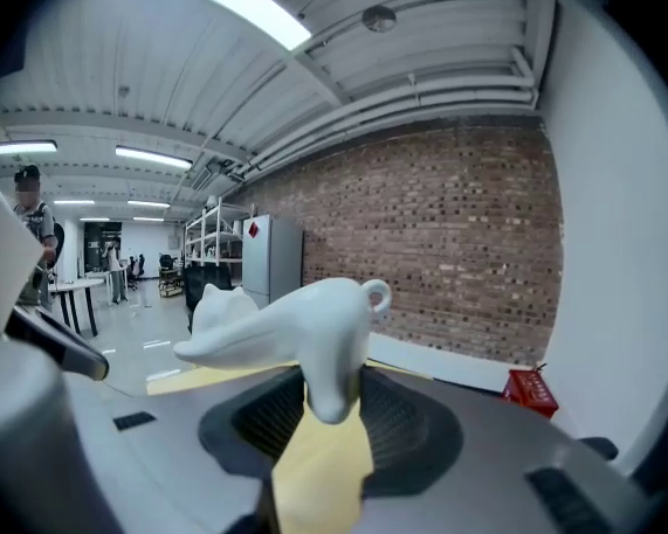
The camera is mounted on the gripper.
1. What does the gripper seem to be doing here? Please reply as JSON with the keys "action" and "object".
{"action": "holding or moving", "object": "glossy white cat-shaped item"}
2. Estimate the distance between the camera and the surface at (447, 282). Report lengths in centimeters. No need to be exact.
The image puts the surface at (447, 282) at a depth of 129 cm.
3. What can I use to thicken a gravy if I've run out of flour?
Cornstarch mixed with cold water
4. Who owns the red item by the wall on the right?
Can't tell from the photo.
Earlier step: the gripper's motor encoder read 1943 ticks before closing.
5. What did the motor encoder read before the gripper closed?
1943 ticks
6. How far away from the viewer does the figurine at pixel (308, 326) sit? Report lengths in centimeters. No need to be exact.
From where the picture was taken, the figurine at pixel (308, 326) is about 10 cm away.
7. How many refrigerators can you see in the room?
There is one refrigerator.
